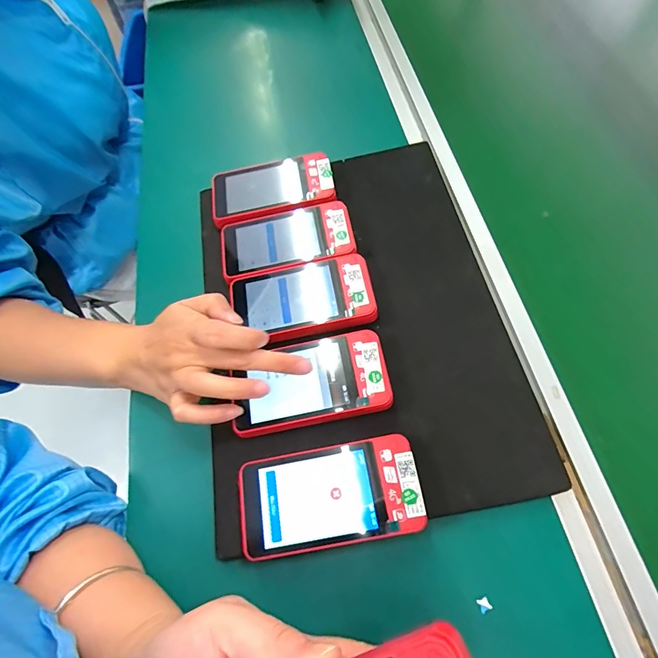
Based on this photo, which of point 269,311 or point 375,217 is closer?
point 269,311

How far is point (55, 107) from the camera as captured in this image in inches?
17.73

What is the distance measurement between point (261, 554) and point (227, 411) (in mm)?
93

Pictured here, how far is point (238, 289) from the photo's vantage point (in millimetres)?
345

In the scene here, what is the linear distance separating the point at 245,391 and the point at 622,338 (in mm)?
1113

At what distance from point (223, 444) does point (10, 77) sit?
0.461 metres

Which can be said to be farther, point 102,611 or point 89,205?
point 89,205

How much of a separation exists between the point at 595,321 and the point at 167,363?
118.5cm

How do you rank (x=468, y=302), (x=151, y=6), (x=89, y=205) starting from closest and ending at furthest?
(x=468, y=302)
(x=89, y=205)
(x=151, y=6)

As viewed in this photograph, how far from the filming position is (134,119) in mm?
587

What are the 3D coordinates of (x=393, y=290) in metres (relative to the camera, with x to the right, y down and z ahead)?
(0.057, -0.034, 0.353)

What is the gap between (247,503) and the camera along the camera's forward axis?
27.2 centimetres

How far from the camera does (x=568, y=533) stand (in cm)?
26.5

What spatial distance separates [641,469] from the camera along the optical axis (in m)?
0.938

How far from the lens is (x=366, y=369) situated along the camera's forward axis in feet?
0.981

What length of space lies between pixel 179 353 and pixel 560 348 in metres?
1.166

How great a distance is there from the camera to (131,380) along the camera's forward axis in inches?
12.34

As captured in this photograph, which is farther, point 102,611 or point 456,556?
point 456,556

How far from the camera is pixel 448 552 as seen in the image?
26.8cm

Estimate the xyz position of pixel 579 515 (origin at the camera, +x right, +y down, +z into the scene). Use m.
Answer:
(0.167, 0.124, 0.267)

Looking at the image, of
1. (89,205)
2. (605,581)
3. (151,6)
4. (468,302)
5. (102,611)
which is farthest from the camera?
(151,6)

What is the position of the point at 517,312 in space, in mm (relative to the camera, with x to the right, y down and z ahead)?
(158, -14, 336)
